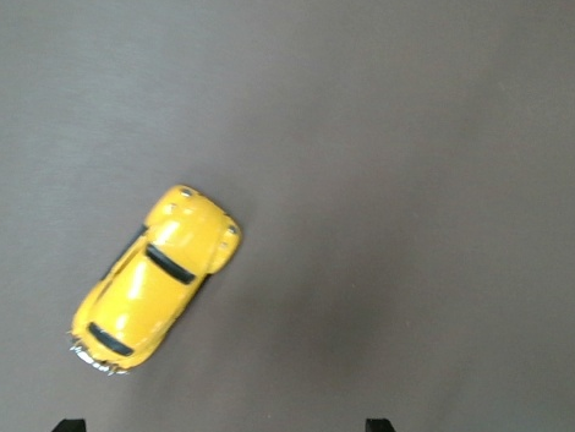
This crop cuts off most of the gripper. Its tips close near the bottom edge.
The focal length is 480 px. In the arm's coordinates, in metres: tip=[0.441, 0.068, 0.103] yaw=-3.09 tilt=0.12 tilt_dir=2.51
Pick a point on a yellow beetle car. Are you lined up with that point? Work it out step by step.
Yellow beetle car: at (186, 241)
Spot straight below the gripper: (220, 326)
Gap right in the image ~ -0.016 m
Gap up in the image ~ 0.054 m
Image right, in the arm's axes = (cos(yaw), sin(yaw)) = (cos(-3.09), sin(-3.09)) = (-0.999, -0.052)
Image up, in the arm's axes = (-sin(yaw), cos(yaw)) = (0.052, -0.999)
Move = gap right * image right + gap up * image up = -0.016 * (-0.999, -0.052) + 0.054 * (0.052, -0.999) = (0.019, -0.053) m
Target = tip + move = (0.441, 0.068) + (0.019, -0.053) = (0.460, 0.015) m
Length of the move = sqrt(0.019**2 + (-0.053)**2) = 0.056 m
Lined up (within 0.02 m)? 0.056 >= 0.02, so no
